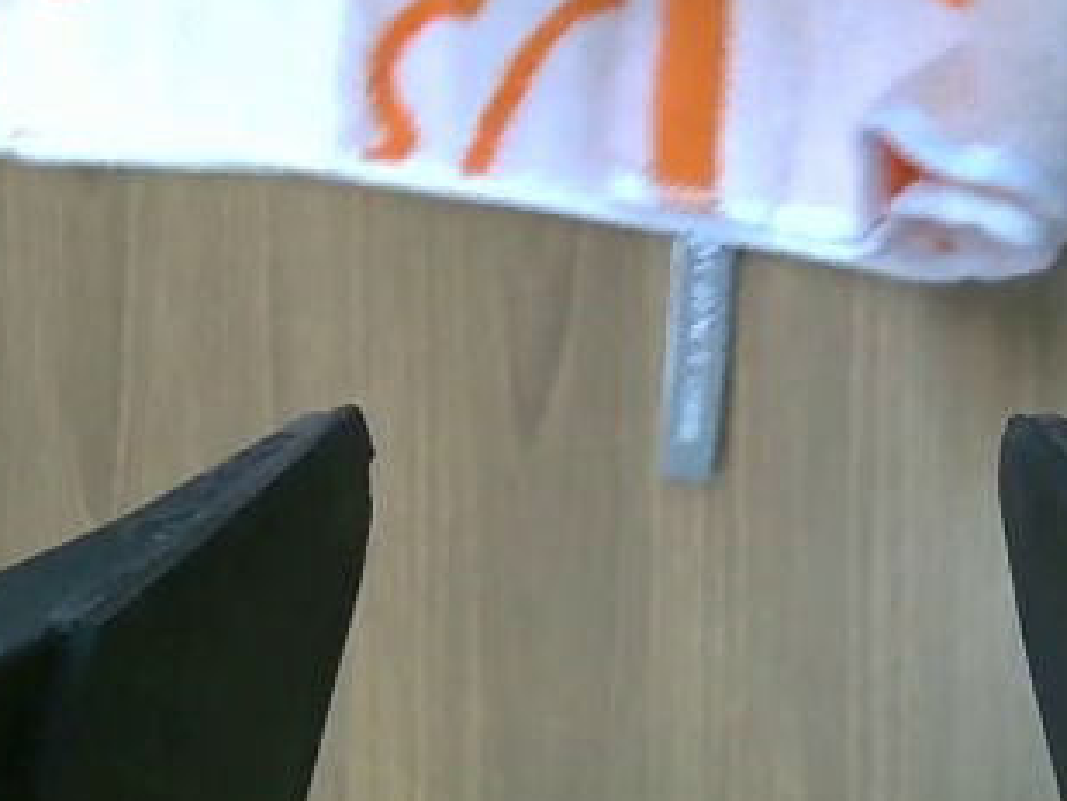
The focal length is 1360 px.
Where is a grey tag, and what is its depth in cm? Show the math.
Location: (699, 346)
Endpoints: (692, 485), (704, 244)
Size in pixels = √((704 - 692)² + (485 - 244)²) = 241 px
Real size ≈ 5.2 cm
Depth = focal length · real size / size in pixels = 1360 · 5.2 / 241 = 29.3 cm
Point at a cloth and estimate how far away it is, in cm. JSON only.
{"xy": [775, 8], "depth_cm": 26.7}
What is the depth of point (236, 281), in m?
0.348
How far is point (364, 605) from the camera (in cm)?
33.4
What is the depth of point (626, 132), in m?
0.285
